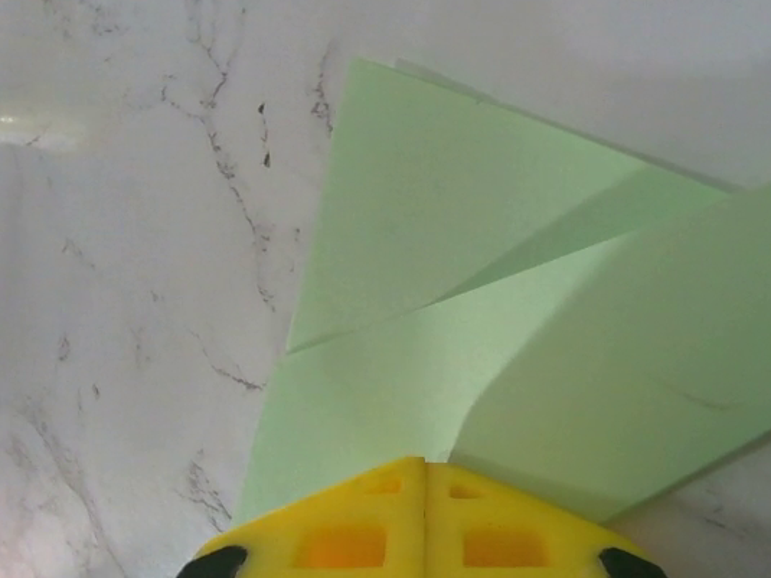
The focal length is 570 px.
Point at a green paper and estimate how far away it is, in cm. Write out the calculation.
Pixel: (594, 375)
Endpoints: (537, 267), (624, 510)
Apparent span = √((624 − 537)² + (510 − 267)²) = 258 px
Real span ≈ 3.3 cm
Depth = focal length × real span / apparent span = 570 × 3.3 / 258 = 7.3 cm
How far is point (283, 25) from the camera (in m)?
0.106
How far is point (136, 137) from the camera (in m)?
0.145
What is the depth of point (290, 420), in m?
0.115
